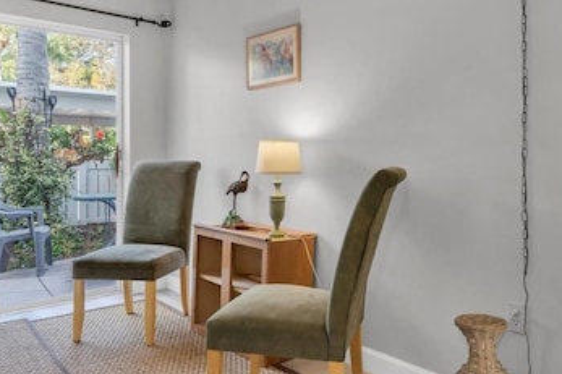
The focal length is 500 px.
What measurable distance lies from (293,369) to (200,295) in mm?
908

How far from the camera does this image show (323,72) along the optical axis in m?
2.73

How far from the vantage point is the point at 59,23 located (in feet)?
12.3

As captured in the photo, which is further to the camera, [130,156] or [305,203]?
[130,156]

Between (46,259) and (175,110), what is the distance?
1435 millimetres

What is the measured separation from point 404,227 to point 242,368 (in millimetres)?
1076

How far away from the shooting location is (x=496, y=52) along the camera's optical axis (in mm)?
1899

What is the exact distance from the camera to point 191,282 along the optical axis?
3.26 meters

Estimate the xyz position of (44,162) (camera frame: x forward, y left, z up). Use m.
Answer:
(3.84, 1.65, 0.17)

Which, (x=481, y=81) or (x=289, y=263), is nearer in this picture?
(x=481, y=81)

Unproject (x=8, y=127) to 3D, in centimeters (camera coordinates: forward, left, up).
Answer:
(373, 183, 41)

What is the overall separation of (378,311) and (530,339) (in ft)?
2.56

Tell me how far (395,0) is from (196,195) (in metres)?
2.21

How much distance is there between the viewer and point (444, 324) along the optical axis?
83.7 inches

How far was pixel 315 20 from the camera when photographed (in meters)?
2.77

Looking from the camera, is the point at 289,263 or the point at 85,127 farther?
the point at 85,127

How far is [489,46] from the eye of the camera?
75.7 inches

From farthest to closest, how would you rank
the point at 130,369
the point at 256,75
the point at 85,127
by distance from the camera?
1. the point at 85,127
2. the point at 256,75
3. the point at 130,369

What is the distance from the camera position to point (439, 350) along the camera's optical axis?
2149 millimetres

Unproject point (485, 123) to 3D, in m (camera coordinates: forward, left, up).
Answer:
(1.94, -0.82, 0.25)

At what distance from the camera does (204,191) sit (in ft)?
12.6

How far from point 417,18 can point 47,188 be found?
9.49ft

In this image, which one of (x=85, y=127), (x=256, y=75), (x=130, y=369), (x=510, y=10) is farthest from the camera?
(x=85, y=127)
